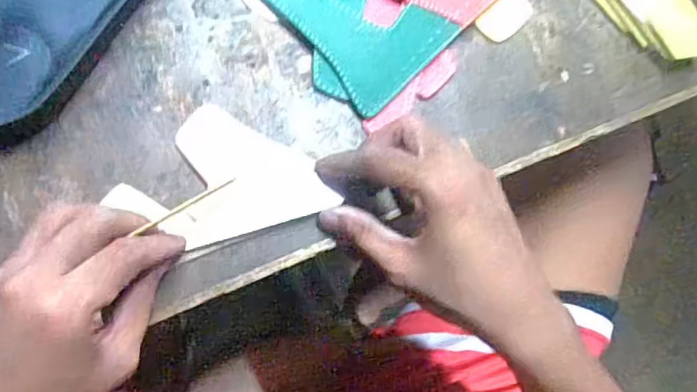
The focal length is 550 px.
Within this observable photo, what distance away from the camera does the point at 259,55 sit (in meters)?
0.35

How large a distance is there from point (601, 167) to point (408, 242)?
26.8cm

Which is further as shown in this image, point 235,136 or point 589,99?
point 589,99

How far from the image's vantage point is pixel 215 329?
57.0 cm

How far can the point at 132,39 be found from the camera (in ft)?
1.11

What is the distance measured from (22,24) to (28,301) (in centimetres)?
17.2

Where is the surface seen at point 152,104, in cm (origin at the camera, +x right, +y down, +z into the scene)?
(-12.3, -5.7, 33.6)

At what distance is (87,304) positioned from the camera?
249 mm

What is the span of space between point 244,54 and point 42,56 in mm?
121

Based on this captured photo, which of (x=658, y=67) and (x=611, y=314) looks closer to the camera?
(x=658, y=67)

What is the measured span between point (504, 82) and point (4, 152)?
1.052 feet

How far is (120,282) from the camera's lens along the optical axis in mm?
263

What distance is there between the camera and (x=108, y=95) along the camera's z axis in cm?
33.1

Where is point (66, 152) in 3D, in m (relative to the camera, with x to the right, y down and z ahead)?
(-0.172, -0.026, 0.321)

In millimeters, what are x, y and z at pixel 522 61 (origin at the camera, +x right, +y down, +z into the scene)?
(116, -91, 385)

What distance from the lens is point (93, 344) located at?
0.26m

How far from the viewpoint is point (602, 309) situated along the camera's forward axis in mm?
495

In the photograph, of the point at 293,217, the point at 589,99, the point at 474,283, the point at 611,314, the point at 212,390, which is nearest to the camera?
the point at 474,283

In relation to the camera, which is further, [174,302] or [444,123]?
[444,123]

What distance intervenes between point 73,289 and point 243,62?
178 mm

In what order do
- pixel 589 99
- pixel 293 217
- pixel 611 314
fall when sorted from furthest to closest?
1. pixel 611 314
2. pixel 589 99
3. pixel 293 217

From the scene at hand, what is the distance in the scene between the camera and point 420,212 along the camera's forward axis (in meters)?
0.30

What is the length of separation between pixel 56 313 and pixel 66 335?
13 millimetres
